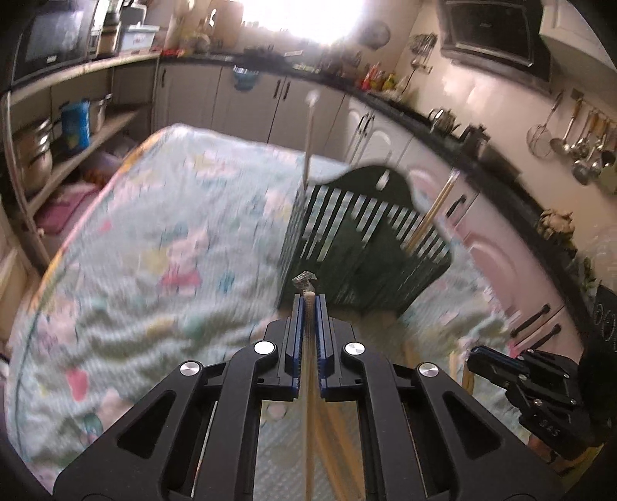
Point to a green caddy.
(366, 247)

